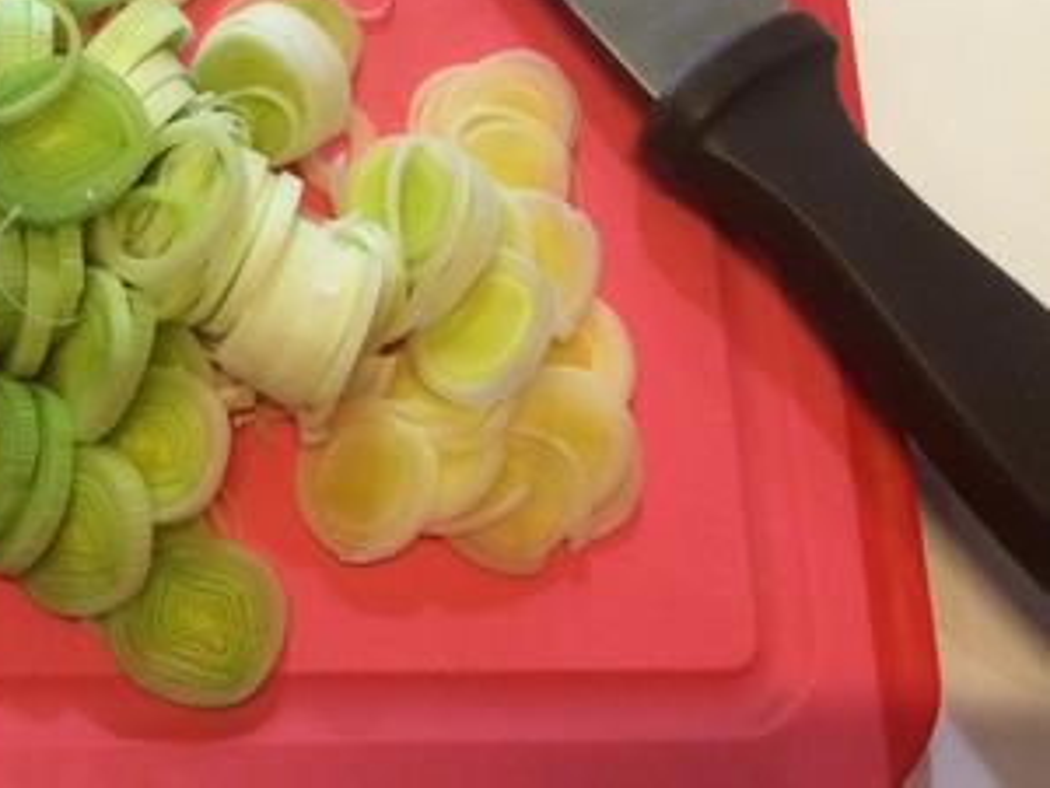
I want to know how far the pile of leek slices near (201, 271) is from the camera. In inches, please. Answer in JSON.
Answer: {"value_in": 15.8}
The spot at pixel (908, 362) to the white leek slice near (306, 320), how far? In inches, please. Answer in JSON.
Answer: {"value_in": 3.9}
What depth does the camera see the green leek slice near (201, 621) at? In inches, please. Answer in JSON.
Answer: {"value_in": 15.9}
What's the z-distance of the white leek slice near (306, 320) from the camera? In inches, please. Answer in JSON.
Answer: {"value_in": 15.6}
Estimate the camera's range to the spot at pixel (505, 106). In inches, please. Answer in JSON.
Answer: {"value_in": 17.5}
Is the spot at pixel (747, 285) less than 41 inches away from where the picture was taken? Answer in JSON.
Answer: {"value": true}
